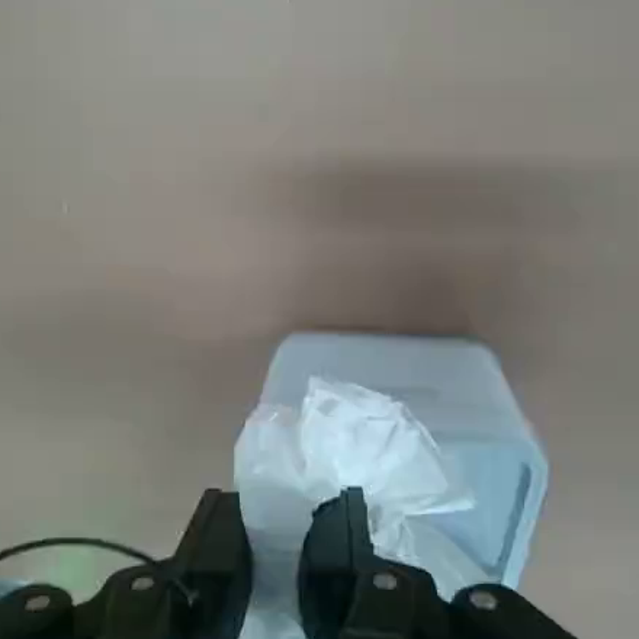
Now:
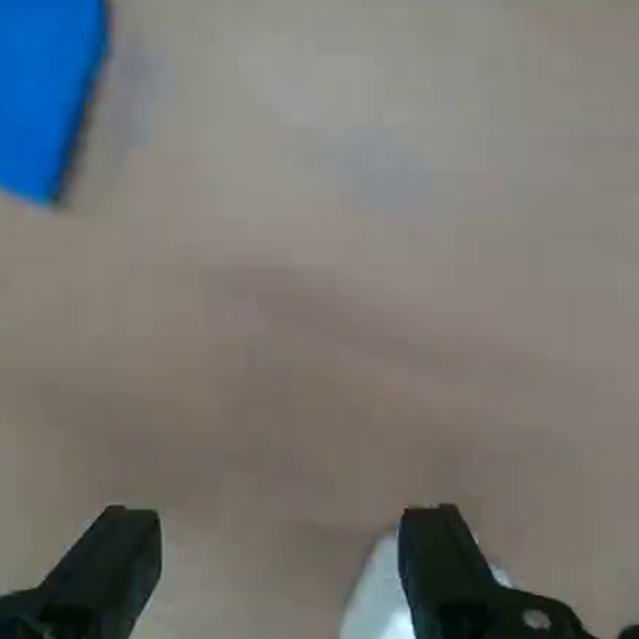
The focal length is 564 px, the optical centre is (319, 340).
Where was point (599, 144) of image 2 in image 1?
out of view
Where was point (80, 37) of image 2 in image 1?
out of view
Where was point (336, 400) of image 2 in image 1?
[122, 150]
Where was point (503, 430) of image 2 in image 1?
[409, 109]
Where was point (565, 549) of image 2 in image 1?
[581, 287]
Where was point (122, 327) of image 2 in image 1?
out of view
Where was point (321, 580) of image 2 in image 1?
[233, 431]
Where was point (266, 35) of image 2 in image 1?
out of view
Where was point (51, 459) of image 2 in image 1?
out of view
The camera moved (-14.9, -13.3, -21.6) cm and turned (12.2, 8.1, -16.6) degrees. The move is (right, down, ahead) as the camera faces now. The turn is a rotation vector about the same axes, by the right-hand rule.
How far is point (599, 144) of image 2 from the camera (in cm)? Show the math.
Same point in image 1: out of view, so can't triangulate
Depth by eye ≈ 47.5 cm
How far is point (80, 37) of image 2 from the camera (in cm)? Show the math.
Same point in image 1: out of view, so can't triangulate
Depth by eye ≈ 45.2 cm
